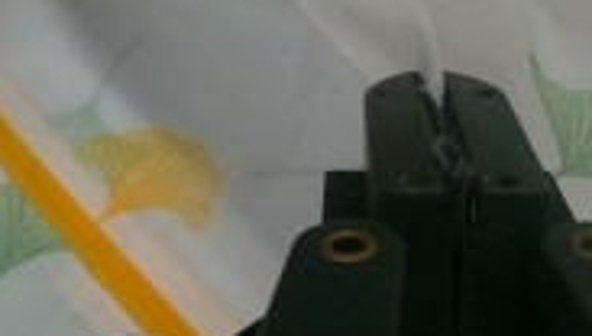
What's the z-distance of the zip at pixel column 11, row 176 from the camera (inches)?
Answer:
Around 9.6 inches.
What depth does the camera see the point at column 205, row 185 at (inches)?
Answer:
Around 8.9 inches.
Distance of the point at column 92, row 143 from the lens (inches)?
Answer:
Around 9.6 inches.
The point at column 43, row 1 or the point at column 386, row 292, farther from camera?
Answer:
The point at column 43, row 1.
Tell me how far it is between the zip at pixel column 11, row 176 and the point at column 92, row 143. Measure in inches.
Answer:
Around 1.1 inches.
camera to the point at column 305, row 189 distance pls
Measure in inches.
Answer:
Around 8.6 inches.
